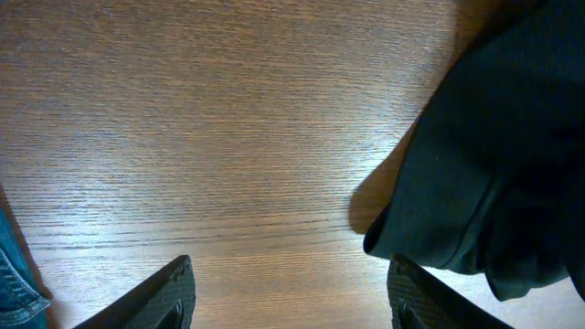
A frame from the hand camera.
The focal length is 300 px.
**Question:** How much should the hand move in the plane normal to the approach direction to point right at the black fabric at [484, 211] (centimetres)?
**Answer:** right: 13.5 centimetres / down: 4.8 centimetres

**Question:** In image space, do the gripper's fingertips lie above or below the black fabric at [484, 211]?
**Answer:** below

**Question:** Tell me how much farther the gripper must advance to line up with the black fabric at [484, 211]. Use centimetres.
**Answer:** 10.1 centimetres

